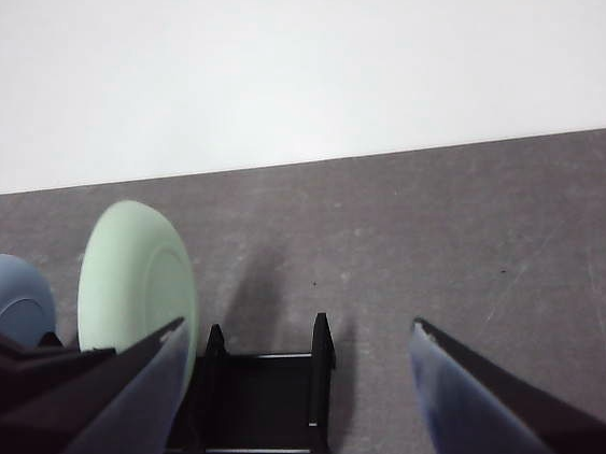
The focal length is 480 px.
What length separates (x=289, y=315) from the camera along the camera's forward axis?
0.59 metres

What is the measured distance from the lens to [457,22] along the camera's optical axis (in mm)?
705

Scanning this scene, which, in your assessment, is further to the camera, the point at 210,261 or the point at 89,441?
the point at 210,261

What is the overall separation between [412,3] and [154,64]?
1.313 feet

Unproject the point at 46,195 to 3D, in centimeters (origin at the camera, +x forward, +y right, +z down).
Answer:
(90.5, -47.6, -5.9)

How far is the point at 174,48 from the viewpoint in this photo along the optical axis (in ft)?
2.48

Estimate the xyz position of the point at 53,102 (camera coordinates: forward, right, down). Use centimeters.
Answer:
(82.2, -42.0, -20.9)

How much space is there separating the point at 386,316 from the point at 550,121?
1.512 feet

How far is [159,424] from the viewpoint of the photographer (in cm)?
10.7

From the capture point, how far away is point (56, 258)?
2.459 ft

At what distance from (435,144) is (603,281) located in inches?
14.11

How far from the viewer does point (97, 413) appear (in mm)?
81

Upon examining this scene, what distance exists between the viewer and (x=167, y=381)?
0.360 ft

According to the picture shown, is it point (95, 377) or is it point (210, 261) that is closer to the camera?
point (95, 377)

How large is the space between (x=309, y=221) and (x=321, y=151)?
6.83 inches

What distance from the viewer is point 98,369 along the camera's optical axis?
3.81 inches

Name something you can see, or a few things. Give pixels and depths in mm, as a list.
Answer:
- plate rack (258, 398): 499 mm
- green plate (136, 275): 376 mm
